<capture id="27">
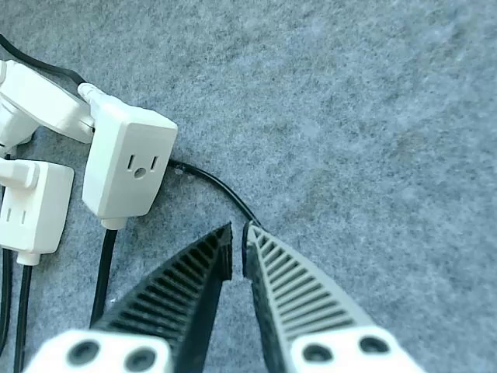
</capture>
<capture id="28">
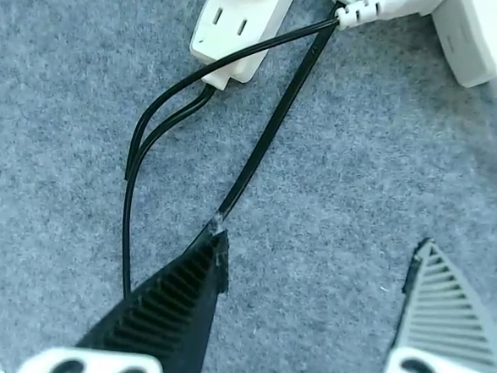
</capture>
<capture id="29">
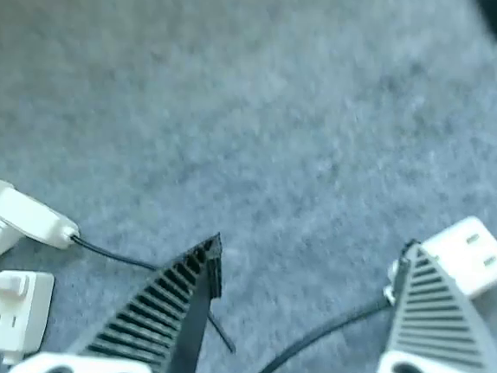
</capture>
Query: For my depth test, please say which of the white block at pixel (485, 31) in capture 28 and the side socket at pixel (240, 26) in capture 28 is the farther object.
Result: the side socket
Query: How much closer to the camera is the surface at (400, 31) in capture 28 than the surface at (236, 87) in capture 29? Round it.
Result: 4 inches
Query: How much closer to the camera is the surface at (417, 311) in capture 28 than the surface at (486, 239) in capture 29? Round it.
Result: 3 inches
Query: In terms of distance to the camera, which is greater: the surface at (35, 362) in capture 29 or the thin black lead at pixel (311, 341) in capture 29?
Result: the thin black lead at pixel (311, 341) in capture 29
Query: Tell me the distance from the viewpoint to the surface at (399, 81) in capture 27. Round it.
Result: 5 inches
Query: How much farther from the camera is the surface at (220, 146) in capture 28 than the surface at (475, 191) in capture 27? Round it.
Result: 2 inches
